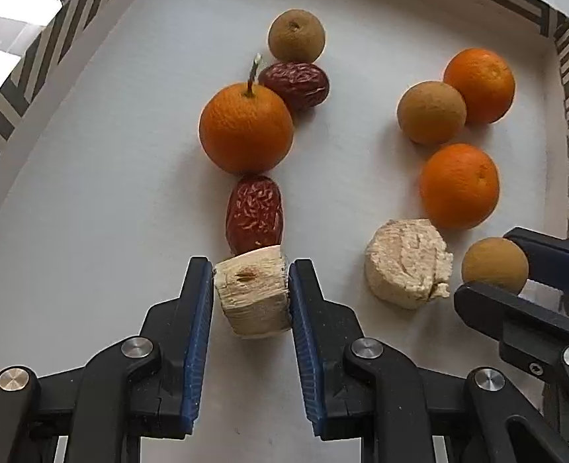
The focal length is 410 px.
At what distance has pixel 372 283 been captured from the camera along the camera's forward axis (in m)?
0.14

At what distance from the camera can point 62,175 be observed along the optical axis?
5.54 inches

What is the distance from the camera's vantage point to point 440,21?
0.18 meters

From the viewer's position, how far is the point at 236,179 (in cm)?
14.9

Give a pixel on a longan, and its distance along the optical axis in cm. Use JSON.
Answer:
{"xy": [431, 113], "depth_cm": 14.4}

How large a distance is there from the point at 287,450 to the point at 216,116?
11.5 cm

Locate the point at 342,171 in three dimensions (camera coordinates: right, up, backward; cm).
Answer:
(2.2, 2.3, -15.5)

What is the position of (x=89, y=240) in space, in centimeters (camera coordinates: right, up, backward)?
(-7.0, -0.5, -13.6)

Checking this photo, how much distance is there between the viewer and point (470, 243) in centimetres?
15.3

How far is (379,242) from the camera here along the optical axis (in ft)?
0.44

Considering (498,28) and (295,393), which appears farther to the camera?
(498,28)

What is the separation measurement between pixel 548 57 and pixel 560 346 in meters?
0.17

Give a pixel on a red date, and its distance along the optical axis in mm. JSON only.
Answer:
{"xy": [253, 213], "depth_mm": 131}

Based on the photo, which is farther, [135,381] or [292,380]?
[292,380]

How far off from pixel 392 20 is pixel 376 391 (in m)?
0.17

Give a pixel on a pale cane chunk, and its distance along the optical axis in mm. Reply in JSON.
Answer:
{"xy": [253, 299], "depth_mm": 110}

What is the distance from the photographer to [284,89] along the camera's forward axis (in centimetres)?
14.5

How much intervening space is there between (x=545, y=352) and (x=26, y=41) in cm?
147.1

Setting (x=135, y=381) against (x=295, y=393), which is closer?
(x=135, y=381)

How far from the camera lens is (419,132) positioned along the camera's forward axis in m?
0.15
